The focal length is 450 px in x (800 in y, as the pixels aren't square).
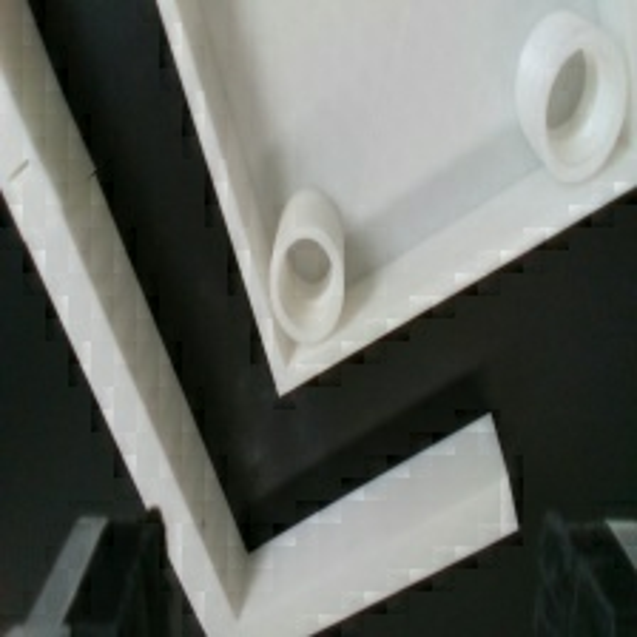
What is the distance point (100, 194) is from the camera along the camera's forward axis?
0.703 ft

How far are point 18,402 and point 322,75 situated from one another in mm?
200

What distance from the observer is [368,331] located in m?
0.201

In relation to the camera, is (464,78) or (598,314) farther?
(598,314)

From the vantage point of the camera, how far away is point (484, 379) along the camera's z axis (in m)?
0.234

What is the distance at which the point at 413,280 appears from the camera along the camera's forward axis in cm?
20.2

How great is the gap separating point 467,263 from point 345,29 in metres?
0.076

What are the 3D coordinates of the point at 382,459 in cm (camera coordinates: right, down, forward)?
(3.3, 4.6, 25.0)

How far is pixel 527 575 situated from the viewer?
26.9 centimetres

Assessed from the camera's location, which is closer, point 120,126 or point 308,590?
point 120,126

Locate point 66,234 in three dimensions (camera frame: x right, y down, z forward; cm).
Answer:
(-10.9, -1.9, 19.3)

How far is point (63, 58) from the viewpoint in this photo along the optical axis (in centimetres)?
20.0

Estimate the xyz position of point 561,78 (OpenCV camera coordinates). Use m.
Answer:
(0.100, -0.055, 0.189)

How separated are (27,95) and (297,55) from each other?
11.3 centimetres

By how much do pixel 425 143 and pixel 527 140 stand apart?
0.044 meters

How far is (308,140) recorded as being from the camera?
0.670 feet

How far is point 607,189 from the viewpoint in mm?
177

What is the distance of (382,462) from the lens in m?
0.250

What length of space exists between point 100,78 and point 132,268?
0.051m

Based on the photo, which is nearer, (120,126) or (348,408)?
(120,126)

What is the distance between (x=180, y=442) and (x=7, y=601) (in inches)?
6.64
